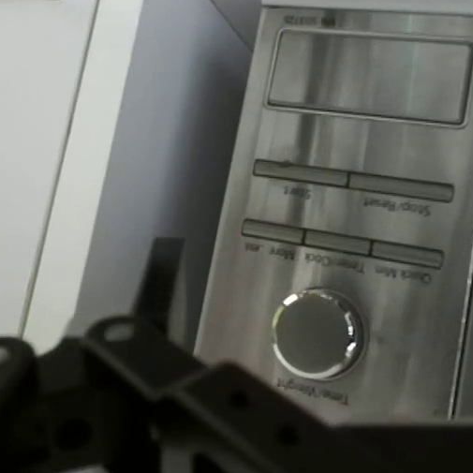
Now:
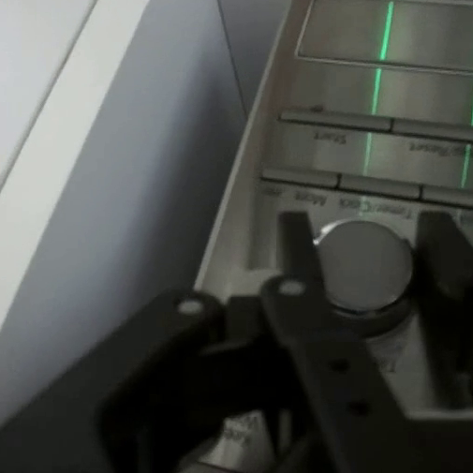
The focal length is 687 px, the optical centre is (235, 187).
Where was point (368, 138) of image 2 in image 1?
[328, 193]
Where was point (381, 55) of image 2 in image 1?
[341, 101]
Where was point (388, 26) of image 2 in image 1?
[347, 67]
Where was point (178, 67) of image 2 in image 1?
[171, 86]
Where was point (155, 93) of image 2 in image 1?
[152, 126]
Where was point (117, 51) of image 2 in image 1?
[109, 121]
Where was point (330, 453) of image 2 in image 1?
on the gripper
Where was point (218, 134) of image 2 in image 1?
[225, 100]
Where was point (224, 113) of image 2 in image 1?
[227, 79]
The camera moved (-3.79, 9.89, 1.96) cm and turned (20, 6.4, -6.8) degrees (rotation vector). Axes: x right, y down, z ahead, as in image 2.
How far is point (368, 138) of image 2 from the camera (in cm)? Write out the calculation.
In image 1: (328, 193)
Lens distortion: small
Corrected for the turn = (328, 193) rotated by (-20, -6.4, 6.8) degrees = (237, 450)
Parallax in y = 450 - 138 = 312 px
Pixels from centre = 450 - 187 = 263 px
Depth = (focal length × move down - pixels from centre × move ahead) / parallax = (687 × 9.89 - 263 × 1.96) / 312 = (6794.43 - 515.48) / 312 = 6278.95 / 312 = 20.1 cm
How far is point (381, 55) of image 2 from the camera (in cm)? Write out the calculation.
In image 1: (341, 101)
Lens distortion: small
Corrected for the turn = (341, 101) rotated by (-20, -6.4, 6.8) degrees = (259, 352)
Parallax in y = 352 - 55 = 297 px
Pixels from centre = 352 - 187 = 165 px
Depth = (focal length × move down - pixels from centre × move ahead) / parallax = (687 × 9.89 - 165 × 1.96) / 297 = (6794.43 - 323.4) / 297 = 6471.03 / 297 = 21.8 cm
